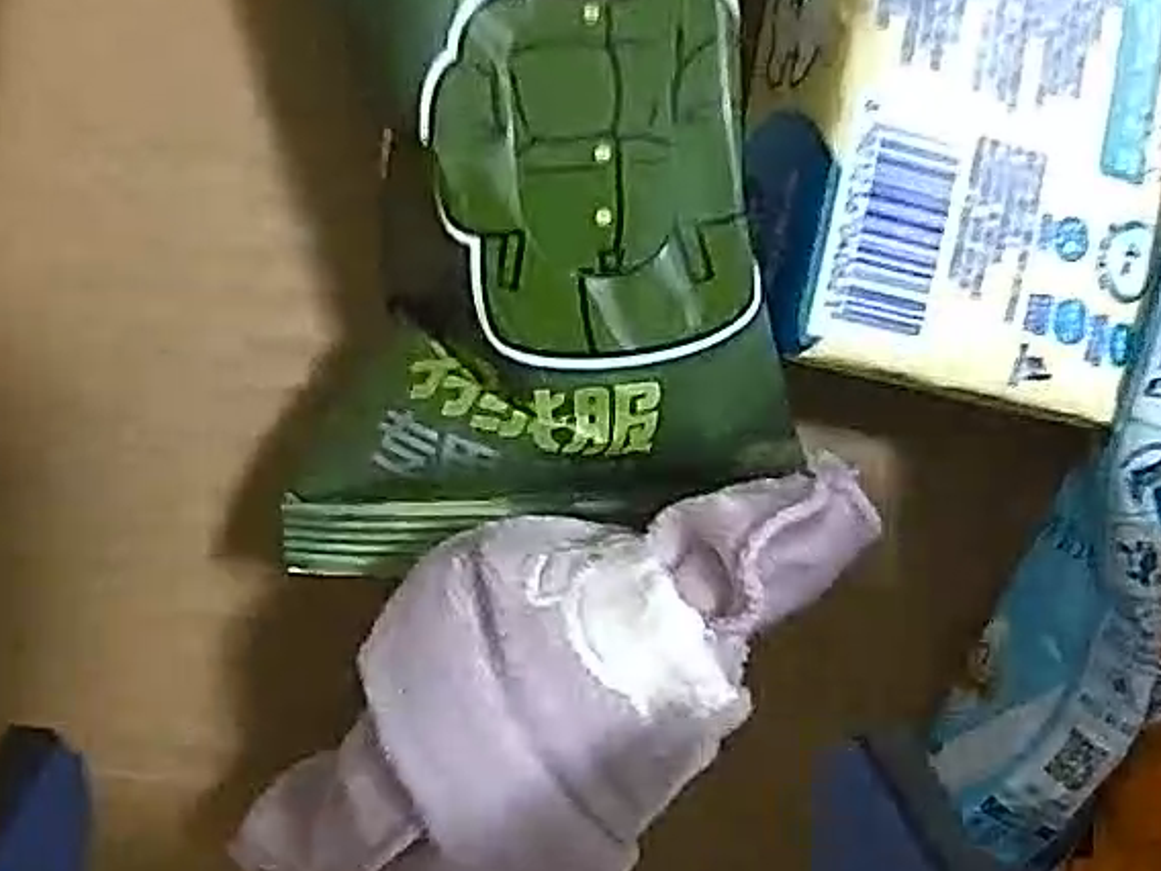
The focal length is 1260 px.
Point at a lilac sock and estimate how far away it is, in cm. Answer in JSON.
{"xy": [534, 753], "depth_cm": 14.5}
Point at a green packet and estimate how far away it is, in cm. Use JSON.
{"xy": [540, 121], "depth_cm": 15.5}
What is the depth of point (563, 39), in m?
0.154
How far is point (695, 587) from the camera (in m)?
0.148
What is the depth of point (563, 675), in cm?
14.4
